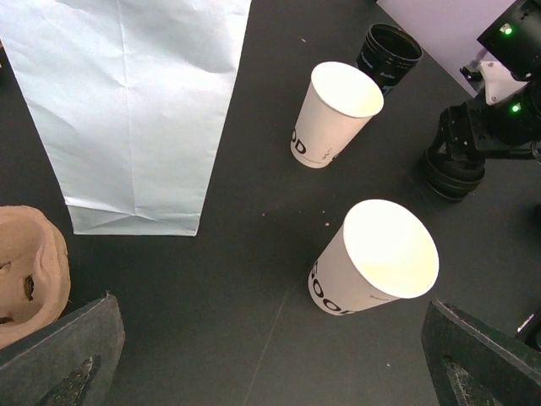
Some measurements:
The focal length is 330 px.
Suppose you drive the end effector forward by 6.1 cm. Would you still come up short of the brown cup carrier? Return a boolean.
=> true
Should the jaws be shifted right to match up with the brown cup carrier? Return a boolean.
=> false
